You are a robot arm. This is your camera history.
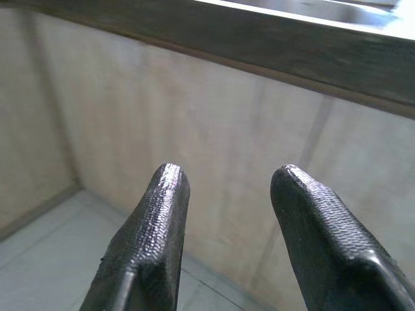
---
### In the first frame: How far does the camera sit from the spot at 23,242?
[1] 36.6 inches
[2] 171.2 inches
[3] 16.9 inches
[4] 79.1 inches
[1]

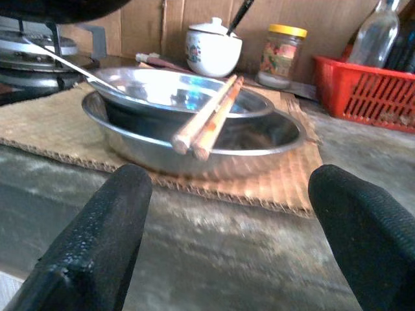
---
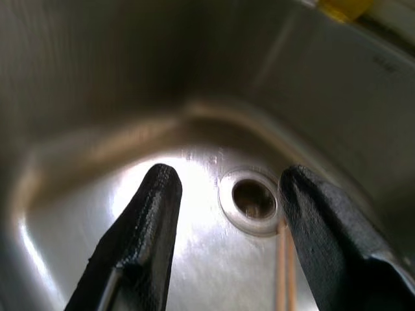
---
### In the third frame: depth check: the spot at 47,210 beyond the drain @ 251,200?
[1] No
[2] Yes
[1]

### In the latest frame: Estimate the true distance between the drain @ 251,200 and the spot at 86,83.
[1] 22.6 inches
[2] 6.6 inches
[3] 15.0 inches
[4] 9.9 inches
[4]

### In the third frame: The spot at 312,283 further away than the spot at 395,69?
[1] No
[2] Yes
[1]

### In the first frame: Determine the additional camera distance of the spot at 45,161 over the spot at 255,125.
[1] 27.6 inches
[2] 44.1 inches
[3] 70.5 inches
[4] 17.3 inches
[4]

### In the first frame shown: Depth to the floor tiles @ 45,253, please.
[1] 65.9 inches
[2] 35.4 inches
[2]

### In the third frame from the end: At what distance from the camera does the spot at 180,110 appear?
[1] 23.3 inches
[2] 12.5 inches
[1]

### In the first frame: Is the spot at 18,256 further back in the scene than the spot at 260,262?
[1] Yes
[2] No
[1]

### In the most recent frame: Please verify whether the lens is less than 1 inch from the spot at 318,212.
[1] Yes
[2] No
[2]

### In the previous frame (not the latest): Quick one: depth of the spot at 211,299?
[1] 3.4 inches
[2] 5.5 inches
[2]

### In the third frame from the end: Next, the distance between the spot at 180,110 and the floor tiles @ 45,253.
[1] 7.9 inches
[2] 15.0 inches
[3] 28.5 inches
[3]

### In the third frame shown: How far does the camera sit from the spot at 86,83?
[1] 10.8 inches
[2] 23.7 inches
[1]

